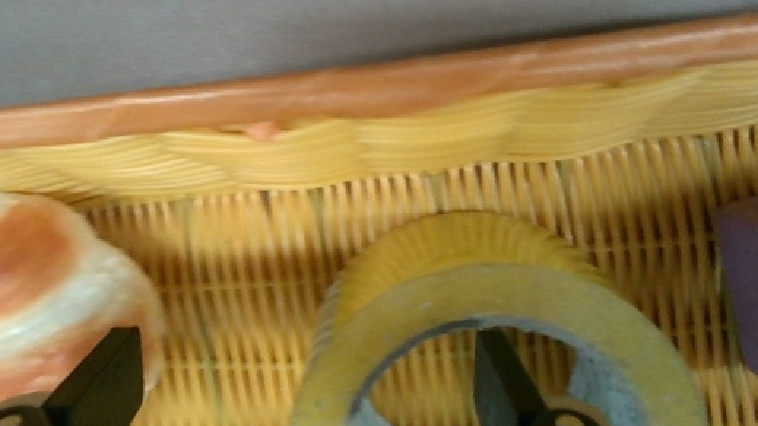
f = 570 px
**Question:** If a bug swapped left and right in a detector, which object would it wrongly call the right one, the croissant at x=15, y=267 or the tape at x=447, y=273?
**Answer:** the croissant

**Question:** Pushing the croissant at x=15, y=267 over toward the tape at x=447, y=273: right or left, camera view?
**Answer:** right

**Question:** With the camera turning rightward, would whatever is at the centre of the current view leave the shot earlier or later than the basket at x=609, y=139?
**Answer:** earlier

